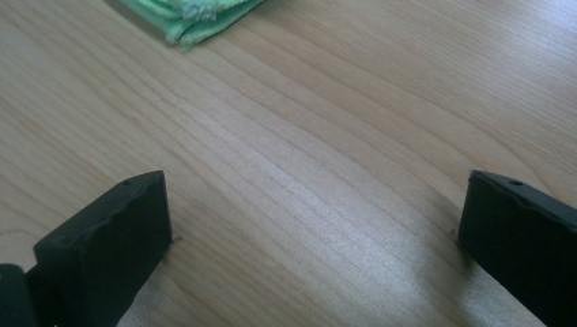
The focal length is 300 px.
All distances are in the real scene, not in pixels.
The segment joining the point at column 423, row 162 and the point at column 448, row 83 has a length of 0.04 metres.
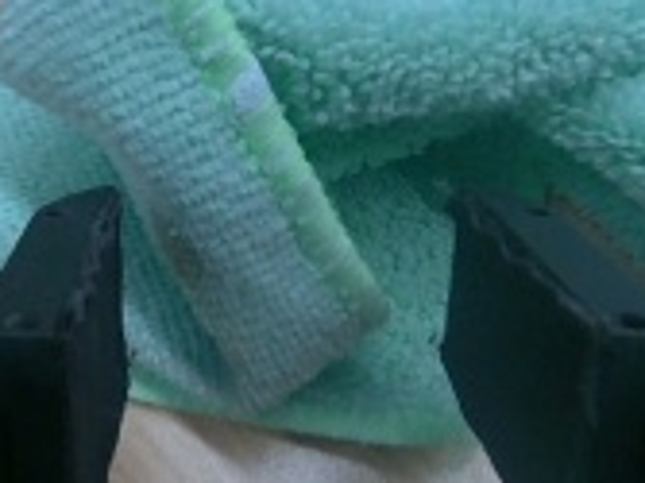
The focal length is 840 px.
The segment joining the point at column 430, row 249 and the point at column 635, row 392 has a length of 0.06 metres.
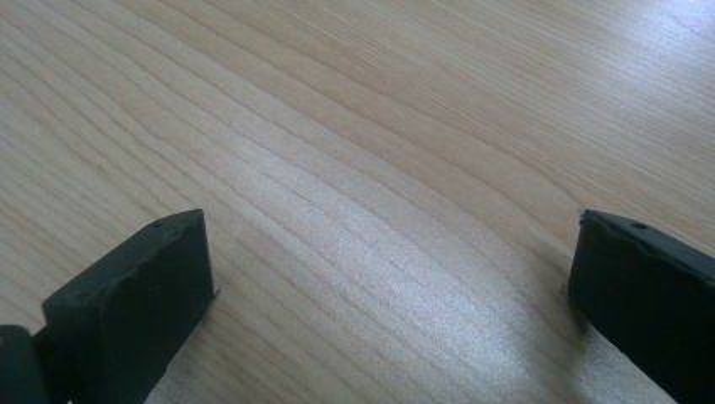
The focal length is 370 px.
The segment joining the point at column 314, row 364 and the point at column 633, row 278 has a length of 0.07 metres.
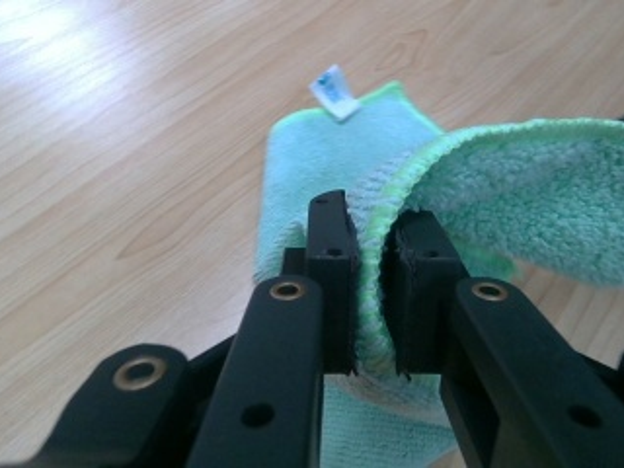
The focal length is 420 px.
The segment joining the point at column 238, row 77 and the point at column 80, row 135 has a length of 0.10 metres.
